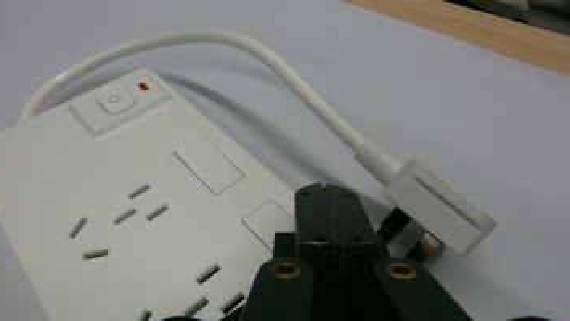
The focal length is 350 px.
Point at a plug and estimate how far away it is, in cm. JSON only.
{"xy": [419, 193], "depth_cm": 11.6}
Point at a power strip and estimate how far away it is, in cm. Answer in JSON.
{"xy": [142, 209], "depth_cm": 12.2}
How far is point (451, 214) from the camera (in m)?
0.11
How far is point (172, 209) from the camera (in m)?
0.12
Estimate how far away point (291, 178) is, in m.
0.16
